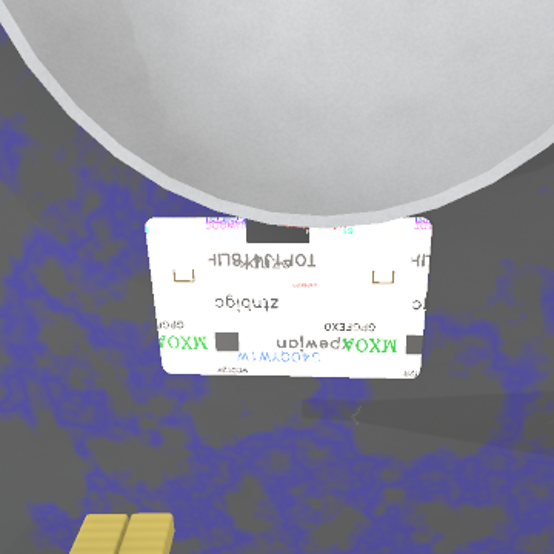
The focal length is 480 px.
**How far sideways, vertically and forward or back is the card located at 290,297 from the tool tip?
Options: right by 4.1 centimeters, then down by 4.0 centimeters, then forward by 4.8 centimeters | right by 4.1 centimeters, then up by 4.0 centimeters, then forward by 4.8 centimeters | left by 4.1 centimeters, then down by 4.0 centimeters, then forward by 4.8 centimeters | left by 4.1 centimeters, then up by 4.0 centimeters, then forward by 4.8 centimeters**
right by 4.1 centimeters, then up by 4.0 centimeters, then forward by 4.8 centimeters

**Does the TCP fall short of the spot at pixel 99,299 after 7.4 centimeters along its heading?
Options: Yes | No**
No

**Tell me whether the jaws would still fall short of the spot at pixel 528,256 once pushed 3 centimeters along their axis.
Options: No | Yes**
Yes

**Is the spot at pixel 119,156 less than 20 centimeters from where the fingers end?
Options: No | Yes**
Yes

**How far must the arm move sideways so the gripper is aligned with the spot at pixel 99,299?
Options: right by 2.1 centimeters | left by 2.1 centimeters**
left by 2.1 centimeters

